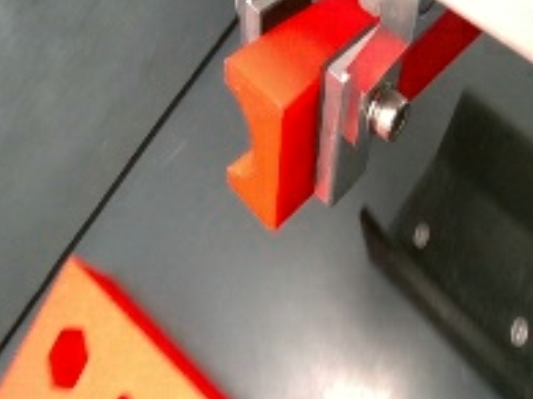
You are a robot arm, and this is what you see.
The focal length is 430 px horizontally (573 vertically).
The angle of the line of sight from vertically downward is 29°.
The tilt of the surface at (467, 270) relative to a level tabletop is 1°.
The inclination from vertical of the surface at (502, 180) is 40°.
